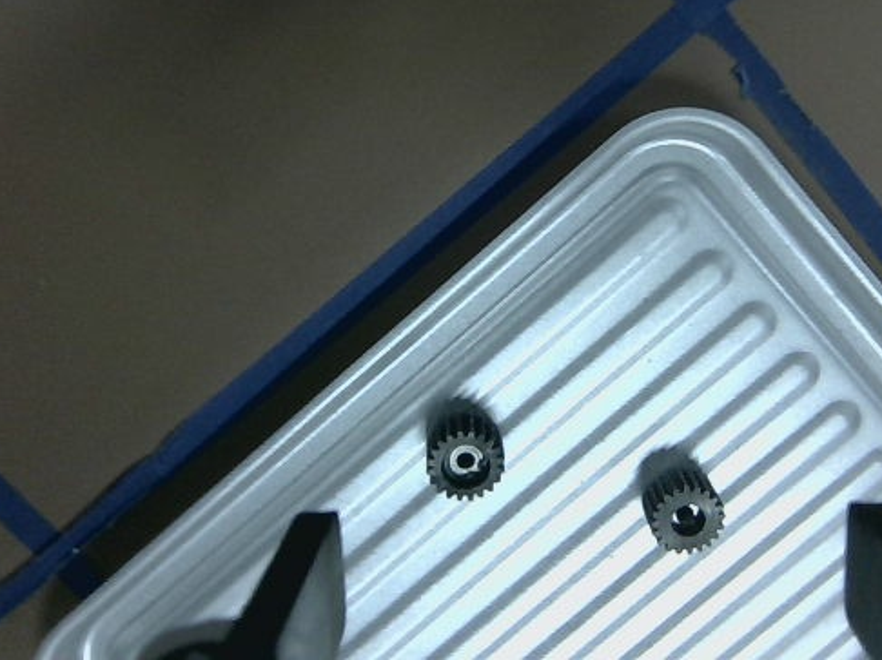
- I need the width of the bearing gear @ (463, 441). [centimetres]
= 2.1
